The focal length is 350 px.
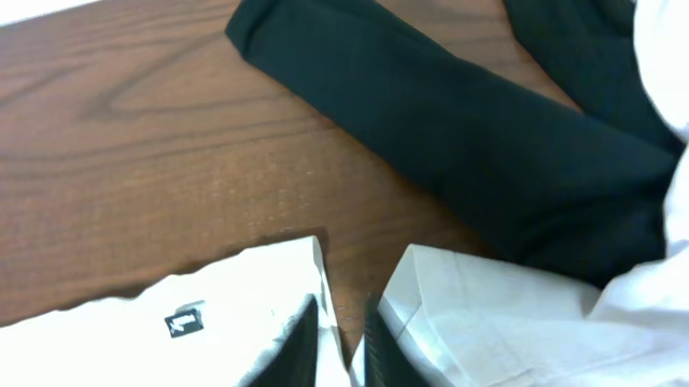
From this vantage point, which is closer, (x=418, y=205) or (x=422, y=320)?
(x=422, y=320)

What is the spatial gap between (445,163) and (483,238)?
0.131ft

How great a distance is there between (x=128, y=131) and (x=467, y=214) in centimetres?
21.6

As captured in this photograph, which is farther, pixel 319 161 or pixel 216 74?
pixel 216 74

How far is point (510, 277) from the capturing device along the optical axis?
6.06 inches

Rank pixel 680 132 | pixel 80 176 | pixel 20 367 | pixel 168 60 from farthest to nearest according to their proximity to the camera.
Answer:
pixel 168 60 → pixel 80 176 → pixel 20 367 → pixel 680 132

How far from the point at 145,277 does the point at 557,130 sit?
0.23m

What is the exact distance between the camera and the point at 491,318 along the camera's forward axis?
13.6 cm

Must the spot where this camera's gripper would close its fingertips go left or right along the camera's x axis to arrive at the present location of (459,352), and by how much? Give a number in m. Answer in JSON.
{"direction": "right", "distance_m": 0.046}

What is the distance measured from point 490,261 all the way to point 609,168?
0.07 m

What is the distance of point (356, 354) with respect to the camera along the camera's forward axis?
16.4 cm

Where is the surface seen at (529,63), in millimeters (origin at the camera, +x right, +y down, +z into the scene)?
(109, -74, 201)

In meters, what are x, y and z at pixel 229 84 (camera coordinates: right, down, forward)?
(-0.074, -0.071, 0.230)

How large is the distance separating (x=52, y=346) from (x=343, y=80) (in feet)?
0.71

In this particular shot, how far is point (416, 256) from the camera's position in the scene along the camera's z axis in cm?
16.8

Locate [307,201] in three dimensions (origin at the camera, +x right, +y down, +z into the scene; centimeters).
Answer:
(-1.9, 0.5, 19.5)

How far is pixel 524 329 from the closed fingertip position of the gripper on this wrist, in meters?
0.08

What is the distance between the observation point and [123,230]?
0.21 m

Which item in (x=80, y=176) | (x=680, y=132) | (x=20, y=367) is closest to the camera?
(x=680, y=132)

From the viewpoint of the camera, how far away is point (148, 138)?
225 millimetres

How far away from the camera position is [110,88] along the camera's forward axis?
0.800 ft

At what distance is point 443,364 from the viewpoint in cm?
14.2

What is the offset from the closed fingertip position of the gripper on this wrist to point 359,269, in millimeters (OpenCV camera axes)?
(9, 5, 85)

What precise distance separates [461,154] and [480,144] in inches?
0.40

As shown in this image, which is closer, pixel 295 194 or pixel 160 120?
pixel 295 194

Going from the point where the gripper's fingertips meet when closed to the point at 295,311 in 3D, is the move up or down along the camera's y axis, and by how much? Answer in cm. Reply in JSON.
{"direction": "down", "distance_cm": 2.5}

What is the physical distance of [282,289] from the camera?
0.18m
